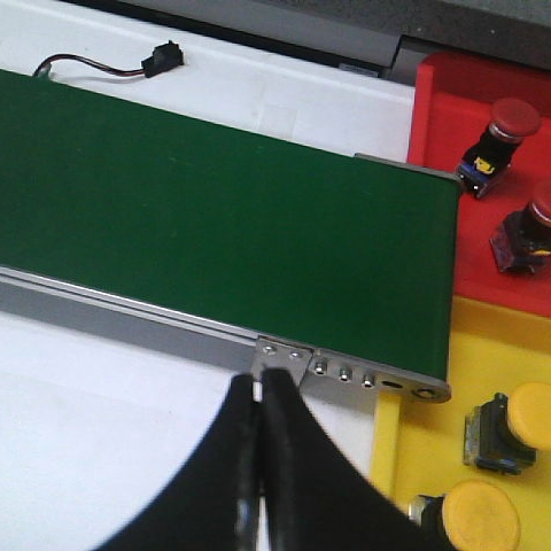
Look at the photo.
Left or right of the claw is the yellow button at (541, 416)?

Right

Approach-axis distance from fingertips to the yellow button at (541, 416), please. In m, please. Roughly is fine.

0.16 m

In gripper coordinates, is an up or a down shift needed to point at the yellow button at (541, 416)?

Down

